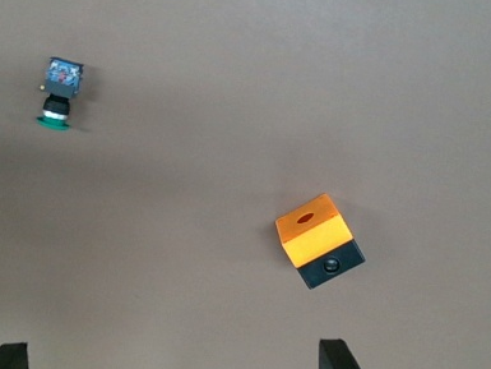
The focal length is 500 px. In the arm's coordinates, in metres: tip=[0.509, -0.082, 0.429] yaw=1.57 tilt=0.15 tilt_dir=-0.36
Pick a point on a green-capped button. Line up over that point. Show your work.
Green-capped button: at (60, 91)
Spot straight below the gripper: (212, 127)
Offset right in the image ≈ -0.168 m
Offset up in the image ≈ 0.047 m
Image right, in the arm's axes = (cos(yaw), sin(yaw)) = (cos(1.57), sin(1.57)) = (0.001, 1.000)
Image up, in the arm's axes = (-sin(yaw), cos(yaw)) = (-1.000, 0.001)
Move = offset right · image right + offset up · image up = -0.168 · (0.001, 1.000) + 0.047 · (-1.000, 0.001) = (-0.047, -0.168) m
Target = tip + move = (0.509, -0.082) + (-0.047, -0.168) = (0.462, -0.250) m
Length of the move = √((-0.047)² + (-0.168)²) = 0.174 m
Lined up before the move (within 0.02 m)? 0.174 ≥ 0.02, so no
